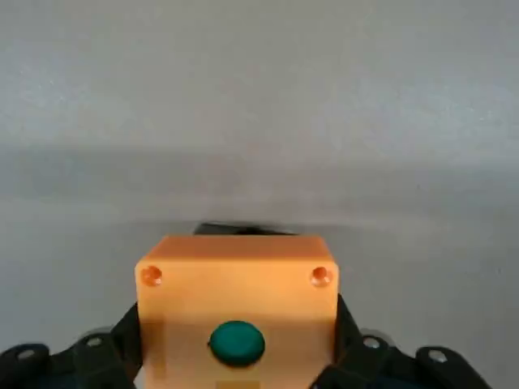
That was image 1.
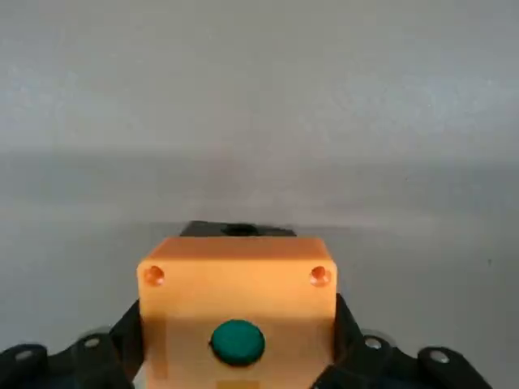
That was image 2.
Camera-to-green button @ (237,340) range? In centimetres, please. 12.4 cm.
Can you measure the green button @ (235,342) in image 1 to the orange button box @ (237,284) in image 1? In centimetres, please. 2.4 cm.
